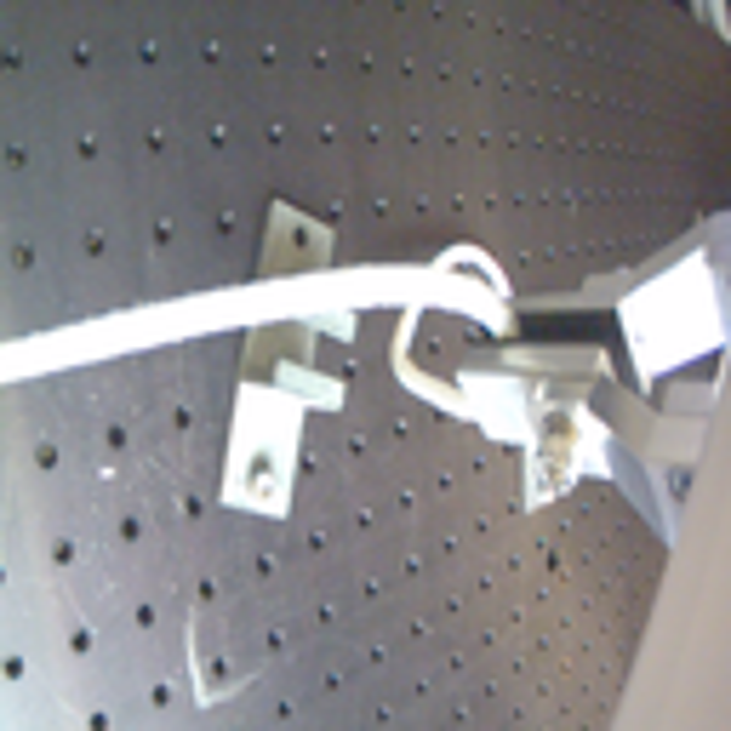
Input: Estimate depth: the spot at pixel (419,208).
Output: approx. 27.1 cm
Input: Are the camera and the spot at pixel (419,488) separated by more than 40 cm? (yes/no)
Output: no
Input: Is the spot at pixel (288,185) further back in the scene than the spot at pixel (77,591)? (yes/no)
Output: yes
